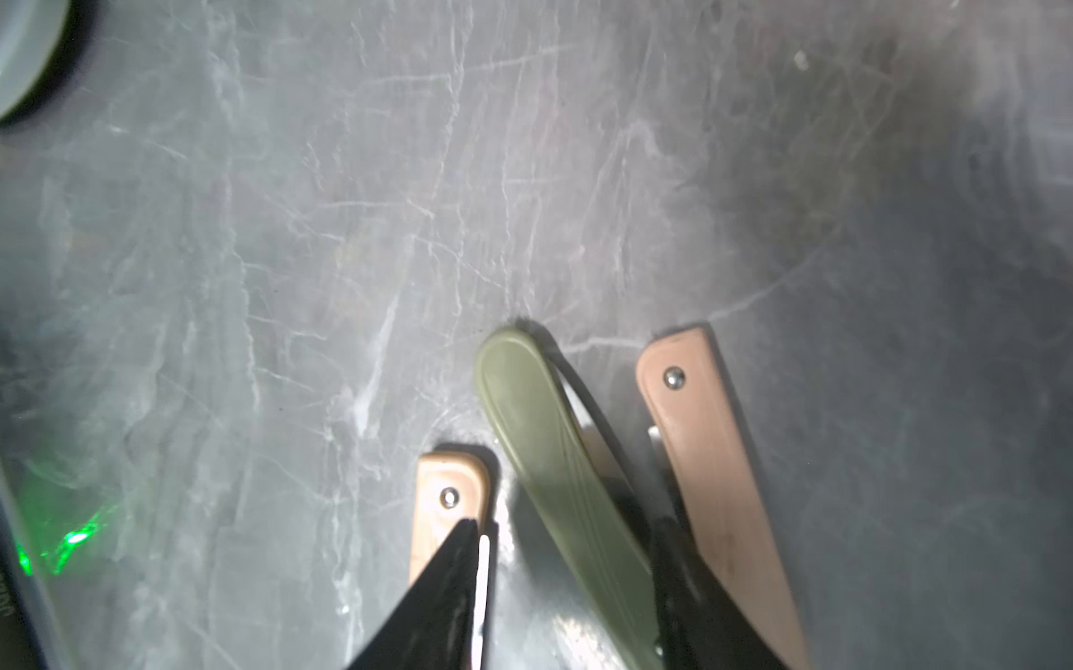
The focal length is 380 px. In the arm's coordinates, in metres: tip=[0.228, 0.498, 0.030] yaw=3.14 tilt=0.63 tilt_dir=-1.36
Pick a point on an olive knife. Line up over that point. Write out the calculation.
Olive knife: pixel (551, 452)
Going straight down, the gripper lands at: (559, 528)
Error right in the image ~ -0.002 m
Error up in the image ~ 0.019 m
Image right, in the arm's axes = (cos(yaw), sin(yaw)) = (cos(3.14), sin(3.14)) = (-1.000, 0.002)
Image up, in the arm's axes = (-sin(yaw), cos(yaw)) = (-0.002, -1.000)
Move = error right * image right + error up * image up = -0.002 * (-1.000, 0.002) + 0.019 * (-0.002, -1.000) = (0.002, -0.019) m
Target = tip + move = (0.228, 0.498) + (0.002, -0.019) = (0.230, 0.479) m
Length of the move = sqrt(0.002**2 + (-0.019)**2) = 0.019 m
Already lined up (within 0.02 m)? 0.019 < 0.02, so yes
